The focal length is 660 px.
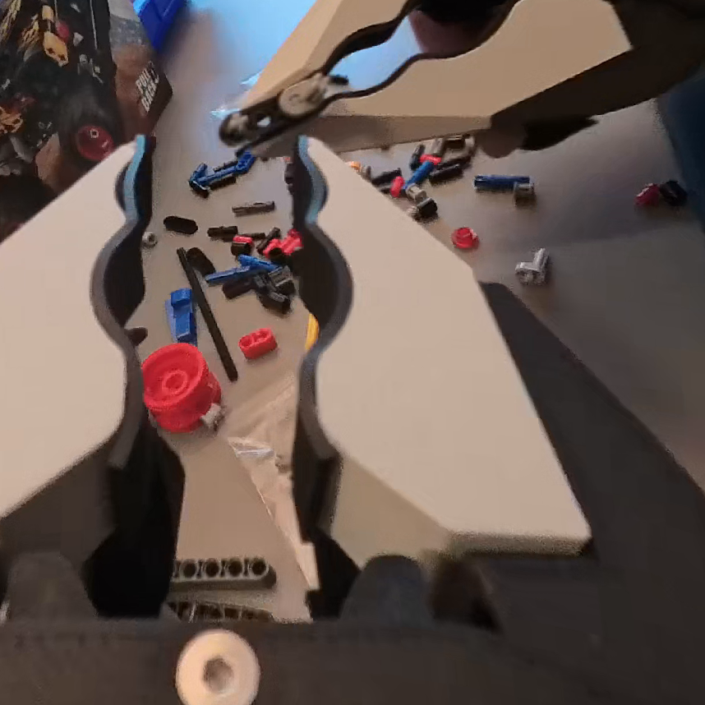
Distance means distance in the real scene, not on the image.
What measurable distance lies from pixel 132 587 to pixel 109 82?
30.4cm

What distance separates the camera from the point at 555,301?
0.911 ft

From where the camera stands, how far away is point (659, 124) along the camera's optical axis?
12.69 inches

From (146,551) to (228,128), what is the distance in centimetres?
14.8

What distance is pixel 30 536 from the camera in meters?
0.065

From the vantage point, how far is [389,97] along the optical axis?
0.563ft

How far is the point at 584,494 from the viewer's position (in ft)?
0.248

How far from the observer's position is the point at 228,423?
0.894 feet

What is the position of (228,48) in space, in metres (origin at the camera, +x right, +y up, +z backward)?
(-0.098, 0.244, -0.487)

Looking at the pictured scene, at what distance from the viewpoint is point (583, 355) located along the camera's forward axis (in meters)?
0.261

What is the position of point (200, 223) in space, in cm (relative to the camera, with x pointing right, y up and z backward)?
(-8.5, 7.2, -35.7)

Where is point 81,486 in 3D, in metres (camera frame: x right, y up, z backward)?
(-0.028, -0.013, -0.068)

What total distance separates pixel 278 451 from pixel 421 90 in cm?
14.4

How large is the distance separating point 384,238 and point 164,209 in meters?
0.301

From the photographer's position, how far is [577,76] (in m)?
0.177

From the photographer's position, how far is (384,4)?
16.7cm
